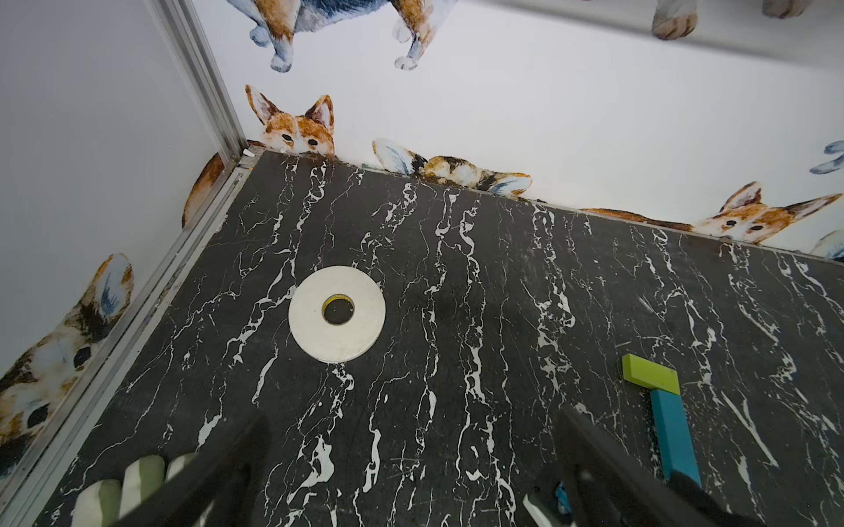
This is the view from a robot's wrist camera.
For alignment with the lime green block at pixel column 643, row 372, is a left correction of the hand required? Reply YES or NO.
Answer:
NO
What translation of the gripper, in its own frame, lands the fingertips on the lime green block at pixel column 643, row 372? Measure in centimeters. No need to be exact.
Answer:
right by 29 centimetres, then down by 20 centimetres, then forward by 21 centimetres
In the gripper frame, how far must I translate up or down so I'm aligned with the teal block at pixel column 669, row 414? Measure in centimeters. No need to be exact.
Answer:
down by 22 centimetres
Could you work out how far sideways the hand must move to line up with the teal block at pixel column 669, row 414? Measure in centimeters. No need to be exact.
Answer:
right by 30 centimetres
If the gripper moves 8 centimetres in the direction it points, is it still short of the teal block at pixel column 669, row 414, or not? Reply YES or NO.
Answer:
YES
